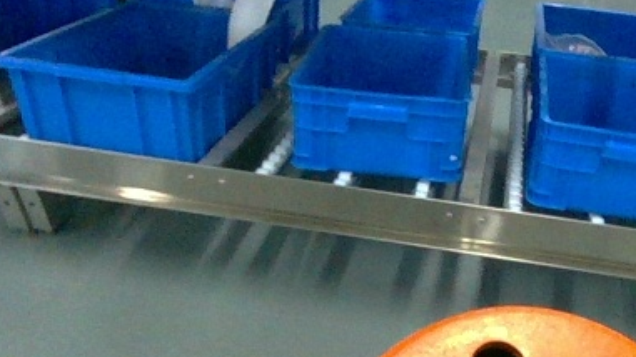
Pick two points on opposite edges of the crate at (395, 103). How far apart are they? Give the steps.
Real size ≈ 30.6 cm
Opposite edges: (293, 94), (468, 110)
Size in the image = √((468 − 293)² + (110 − 94)²) = 176 px
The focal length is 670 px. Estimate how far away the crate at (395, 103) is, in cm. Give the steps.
Depth = focal length × real size / size in the image = 670 × 30.6 / 176 = 116.5 cm
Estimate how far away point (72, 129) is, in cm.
120.5
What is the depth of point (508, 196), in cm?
126.5
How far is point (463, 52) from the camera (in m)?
1.441
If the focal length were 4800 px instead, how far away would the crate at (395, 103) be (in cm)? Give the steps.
Depth = focal length × real size / size in the image = 4800 × 30.6 / 176 = 834.5 cm
